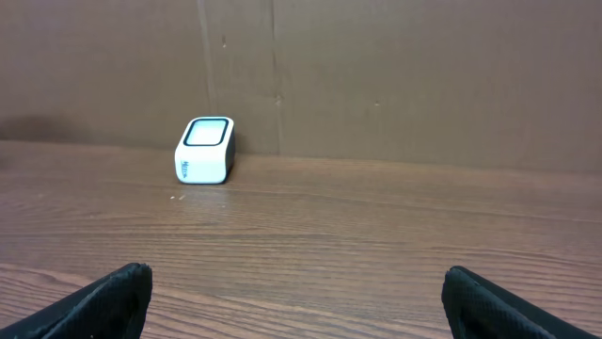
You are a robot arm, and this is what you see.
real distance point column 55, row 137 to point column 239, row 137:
509mm
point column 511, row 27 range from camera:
473mm
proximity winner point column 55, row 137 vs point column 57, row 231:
point column 57, row 231
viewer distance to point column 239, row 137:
656mm
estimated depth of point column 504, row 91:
511mm
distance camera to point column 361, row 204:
468mm
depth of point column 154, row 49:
614mm
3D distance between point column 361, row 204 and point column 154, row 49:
509mm
